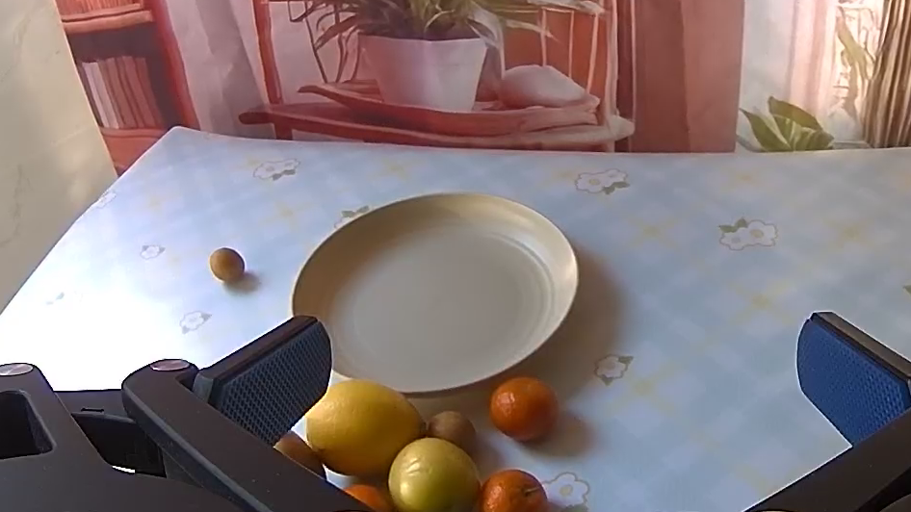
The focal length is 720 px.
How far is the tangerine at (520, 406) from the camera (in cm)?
40.6
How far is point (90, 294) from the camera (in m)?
0.506
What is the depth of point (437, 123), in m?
0.780
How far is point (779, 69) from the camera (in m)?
0.714
